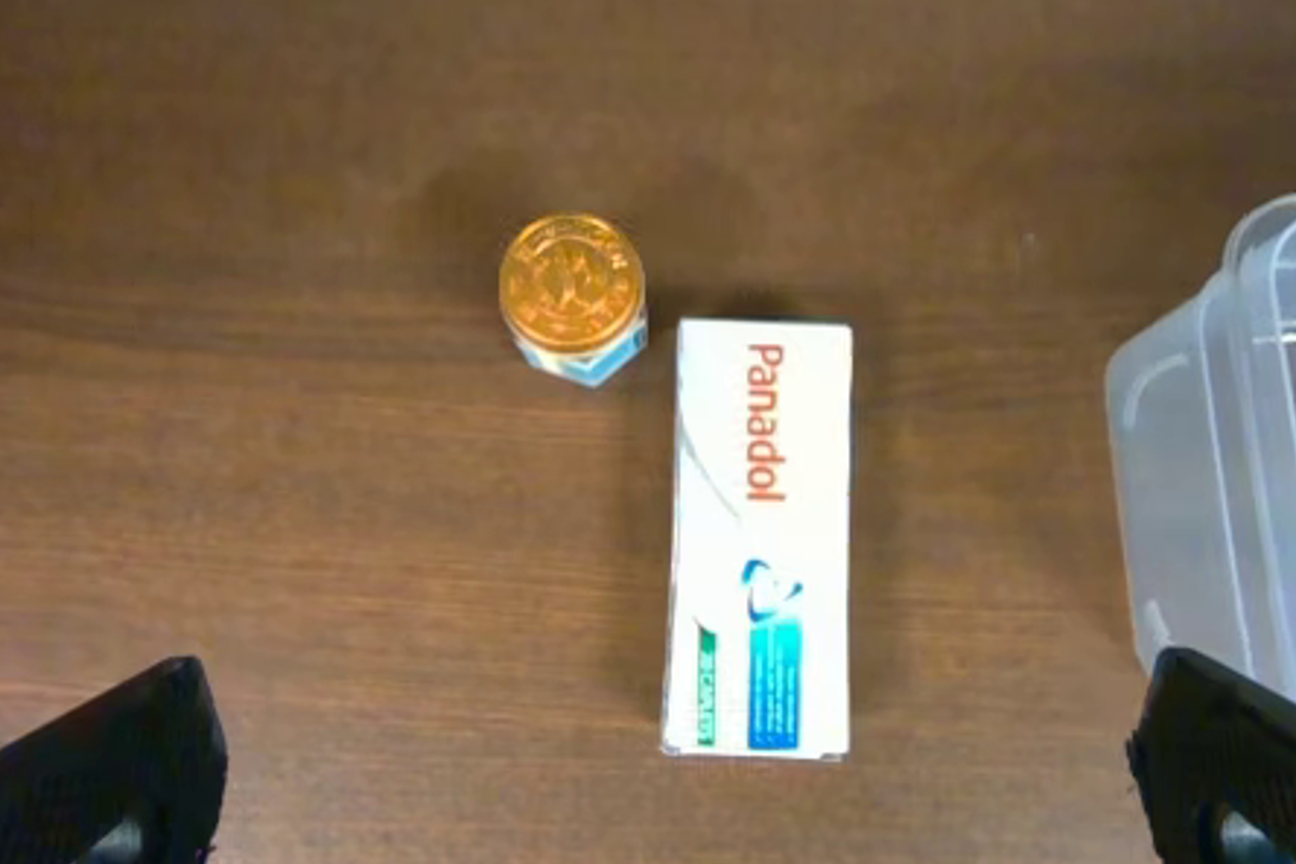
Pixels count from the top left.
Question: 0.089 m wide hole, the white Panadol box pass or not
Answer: yes

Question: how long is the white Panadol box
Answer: 0.119 m, roughly.

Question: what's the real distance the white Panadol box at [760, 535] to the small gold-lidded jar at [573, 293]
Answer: Around 0.084 m, point to point.

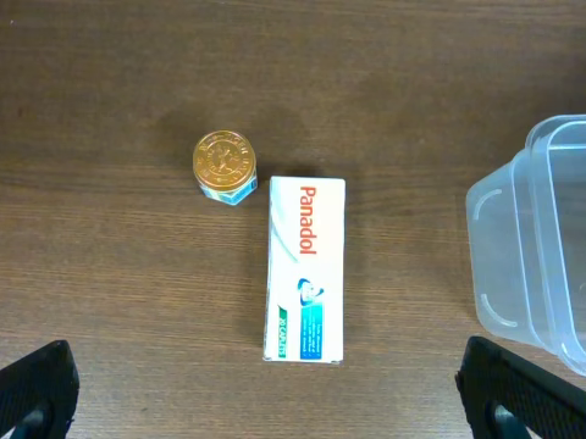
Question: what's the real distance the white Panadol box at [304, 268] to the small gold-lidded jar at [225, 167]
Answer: Around 0.082 m, point to point.

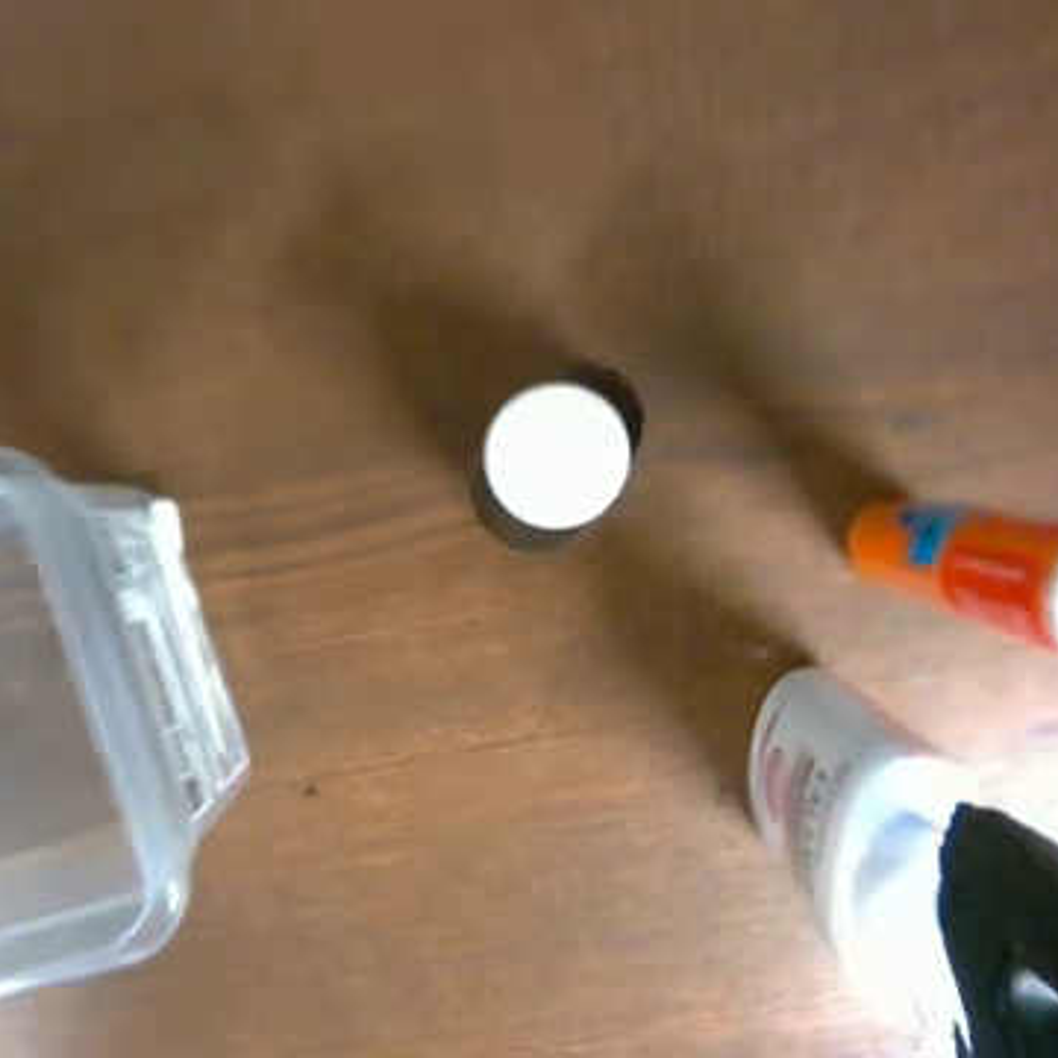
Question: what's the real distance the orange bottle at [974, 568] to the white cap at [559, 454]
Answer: Around 0.096 m, point to point.

